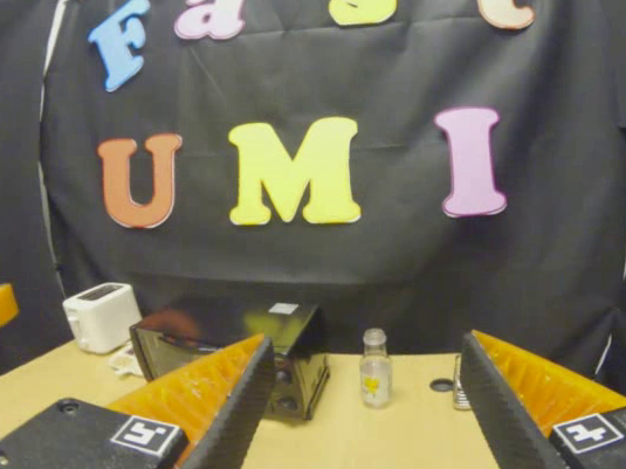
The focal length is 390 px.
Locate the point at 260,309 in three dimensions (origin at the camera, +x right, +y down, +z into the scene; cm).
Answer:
(-11.1, 17.7, 76.3)

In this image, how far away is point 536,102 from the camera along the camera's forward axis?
753 millimetres

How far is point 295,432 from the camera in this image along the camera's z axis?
1.905 ft

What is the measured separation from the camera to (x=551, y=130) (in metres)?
0.759

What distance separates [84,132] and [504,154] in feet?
4.156

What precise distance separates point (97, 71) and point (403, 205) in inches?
43.66

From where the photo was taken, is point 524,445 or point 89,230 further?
point 89,230

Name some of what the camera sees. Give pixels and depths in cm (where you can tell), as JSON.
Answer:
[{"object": "oven", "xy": [300, 356], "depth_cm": 61.0}, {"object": "small clear bottle", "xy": [376, 369]}]

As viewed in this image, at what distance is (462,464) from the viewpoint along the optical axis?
17.12 inches

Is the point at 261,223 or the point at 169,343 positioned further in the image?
the point at 261,223

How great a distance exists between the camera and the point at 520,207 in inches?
31.50

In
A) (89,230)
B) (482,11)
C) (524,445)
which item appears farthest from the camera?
(89,230)

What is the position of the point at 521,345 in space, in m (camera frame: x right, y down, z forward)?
(0.529, 0.347, 0.834)

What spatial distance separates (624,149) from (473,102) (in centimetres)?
44.2

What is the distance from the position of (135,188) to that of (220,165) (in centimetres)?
28.9

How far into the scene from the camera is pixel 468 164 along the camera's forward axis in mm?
812

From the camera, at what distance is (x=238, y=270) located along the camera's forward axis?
0.994 m

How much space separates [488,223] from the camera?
82.2cm
